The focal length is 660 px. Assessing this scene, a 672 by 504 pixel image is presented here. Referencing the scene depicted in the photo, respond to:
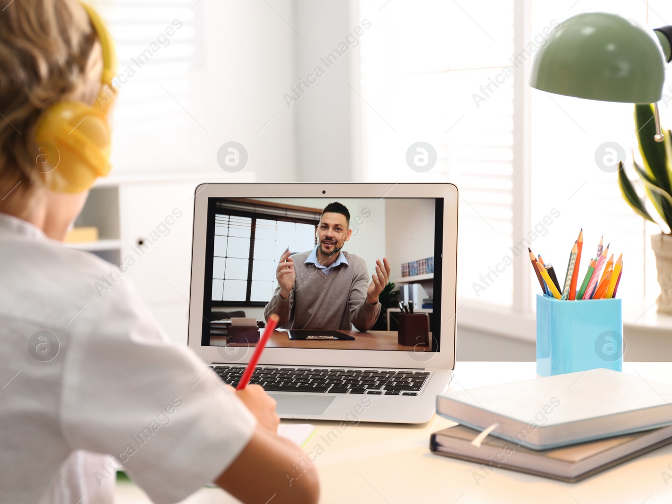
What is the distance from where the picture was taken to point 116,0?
2.66 metres

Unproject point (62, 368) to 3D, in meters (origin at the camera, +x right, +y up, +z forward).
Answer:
(-0.20, -0.08, 0.47)

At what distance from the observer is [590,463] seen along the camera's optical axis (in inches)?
28.9

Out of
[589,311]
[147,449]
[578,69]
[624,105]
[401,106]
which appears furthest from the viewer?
[401,106]

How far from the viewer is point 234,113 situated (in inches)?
117

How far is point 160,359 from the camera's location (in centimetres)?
49

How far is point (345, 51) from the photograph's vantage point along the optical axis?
2.71 meters

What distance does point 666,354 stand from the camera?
1793 mm

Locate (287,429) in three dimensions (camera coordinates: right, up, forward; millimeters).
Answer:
(-65, -236, 874)

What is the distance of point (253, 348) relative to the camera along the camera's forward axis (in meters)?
1.16

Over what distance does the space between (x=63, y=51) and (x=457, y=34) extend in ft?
6.64

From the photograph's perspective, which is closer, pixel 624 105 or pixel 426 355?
pixel 426 355

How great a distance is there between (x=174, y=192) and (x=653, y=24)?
5.54 feet

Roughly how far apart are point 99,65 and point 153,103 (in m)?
2.35

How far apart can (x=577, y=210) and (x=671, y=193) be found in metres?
0.42

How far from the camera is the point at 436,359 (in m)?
1.12

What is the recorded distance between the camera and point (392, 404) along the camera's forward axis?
0.95 meters

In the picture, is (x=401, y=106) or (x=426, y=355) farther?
(x=401, y=106)

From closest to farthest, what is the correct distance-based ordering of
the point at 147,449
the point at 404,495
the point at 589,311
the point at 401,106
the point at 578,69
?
the point at 147,449 < the point at 404,495 < the point at 578,69 < the point at 589,311 < the point at 401,106

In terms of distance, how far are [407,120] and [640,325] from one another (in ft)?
4.03

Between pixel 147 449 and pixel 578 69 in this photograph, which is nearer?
pixel 147 449

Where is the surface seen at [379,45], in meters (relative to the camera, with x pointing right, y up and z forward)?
(0.17, 0.83, 2.64)

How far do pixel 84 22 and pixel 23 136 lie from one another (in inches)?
4.4
